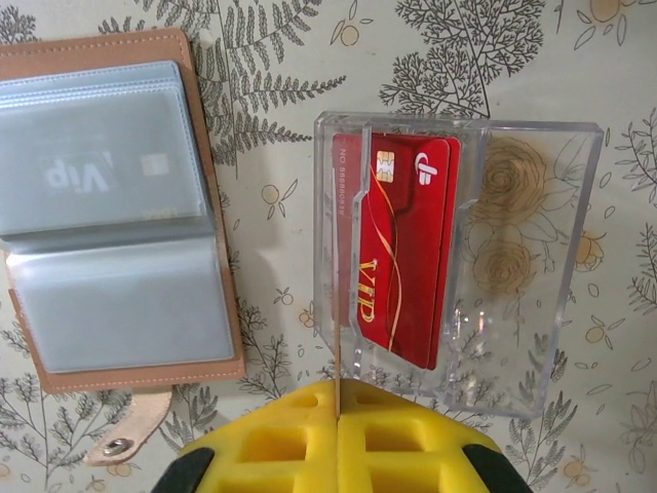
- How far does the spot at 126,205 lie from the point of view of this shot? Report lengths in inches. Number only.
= 6.6
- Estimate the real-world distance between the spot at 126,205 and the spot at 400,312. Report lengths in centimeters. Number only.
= 12.1
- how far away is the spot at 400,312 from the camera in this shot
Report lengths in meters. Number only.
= 0.154
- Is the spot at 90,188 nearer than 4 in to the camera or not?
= no
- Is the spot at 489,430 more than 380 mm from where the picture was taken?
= no
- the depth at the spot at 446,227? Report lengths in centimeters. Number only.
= 13.1
